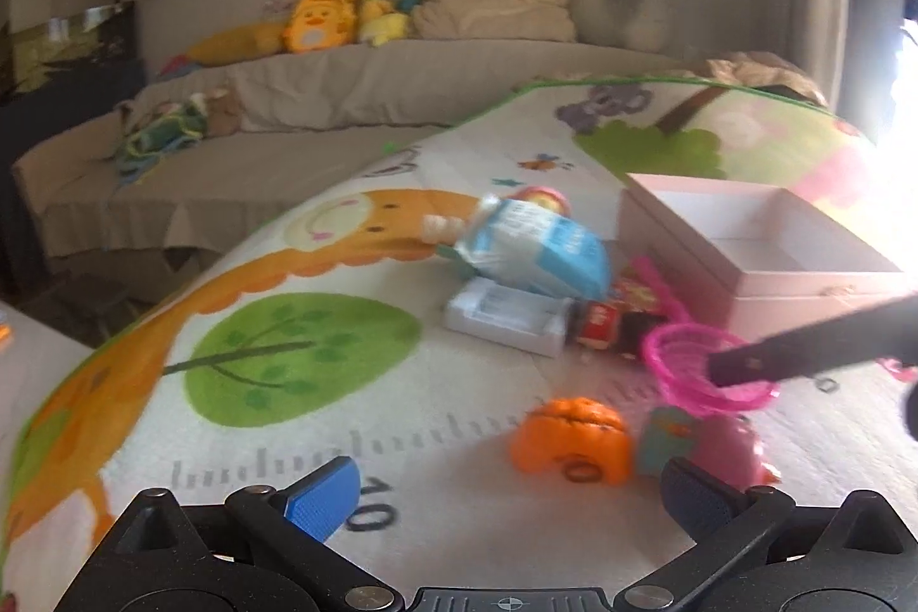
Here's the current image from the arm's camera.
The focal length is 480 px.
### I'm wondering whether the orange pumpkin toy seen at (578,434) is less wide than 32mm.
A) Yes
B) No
B

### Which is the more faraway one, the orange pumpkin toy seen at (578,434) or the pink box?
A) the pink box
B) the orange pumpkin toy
A

